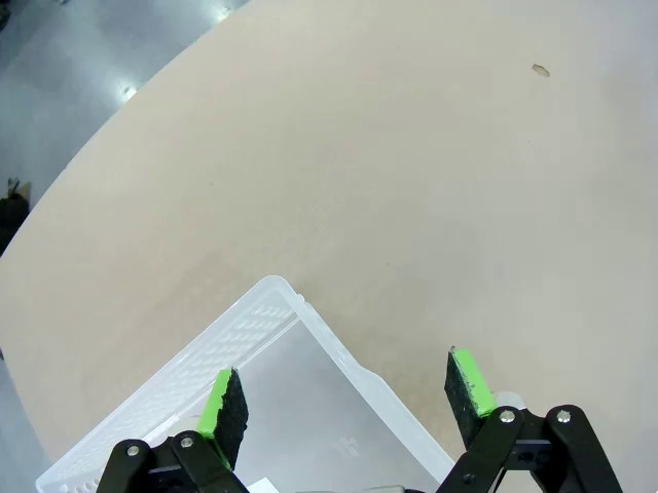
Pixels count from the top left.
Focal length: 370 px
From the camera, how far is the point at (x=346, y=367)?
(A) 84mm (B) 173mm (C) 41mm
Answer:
B
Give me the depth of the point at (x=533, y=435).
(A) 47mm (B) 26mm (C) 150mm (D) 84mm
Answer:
D
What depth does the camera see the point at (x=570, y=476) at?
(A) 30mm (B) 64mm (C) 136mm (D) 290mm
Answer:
B
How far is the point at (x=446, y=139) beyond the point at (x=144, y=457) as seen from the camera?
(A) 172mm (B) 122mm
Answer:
A
